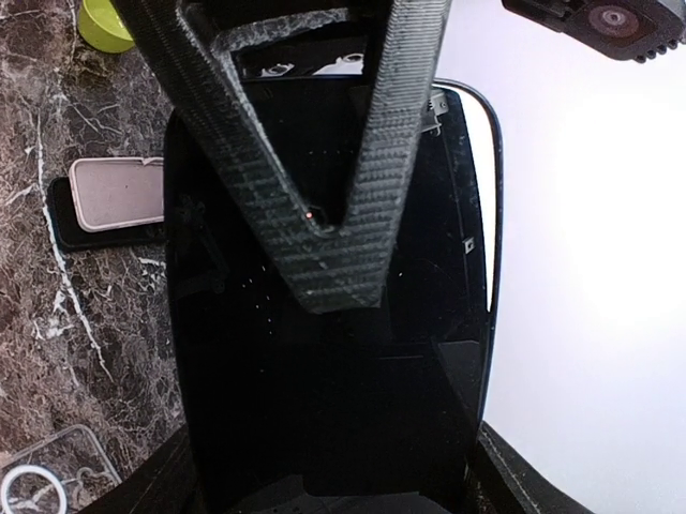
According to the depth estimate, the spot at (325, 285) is 6.5cm from the camera.
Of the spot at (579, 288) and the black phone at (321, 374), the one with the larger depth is the spot at (579, 288).
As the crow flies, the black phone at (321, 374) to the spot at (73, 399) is 28.4cm.
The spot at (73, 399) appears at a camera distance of 23.8cm.
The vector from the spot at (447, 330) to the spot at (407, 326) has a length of 0.9cm.
